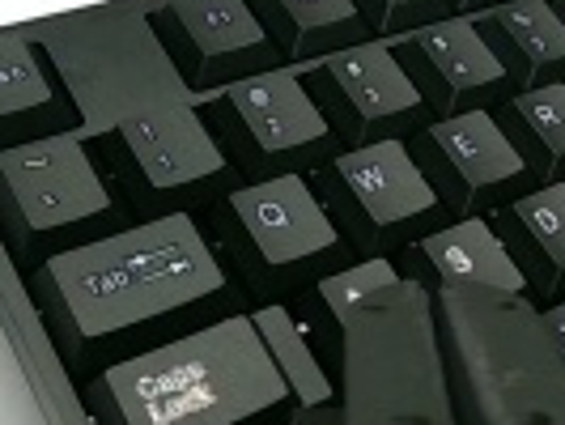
The surface at (240,10) and the surface at (507,87) are 5.0 centimeters apart.
In this image, the depth of the surface at (329,346) is roughly 13.4 centimeters.
In terms of distance to the camera, between the surface at (324,333) and the surface at (354,2) the larger belongs to the surface at (354,2).
The surface at (507,87) sits 16.9 centimeters from the camera.
Of the surface at (82,159) and the surface at (307,31), nearest the camera position is the surface at (82,159).
Relative to the camera, the surface at (240,10) sits at a depth of 16.6 centimeters.
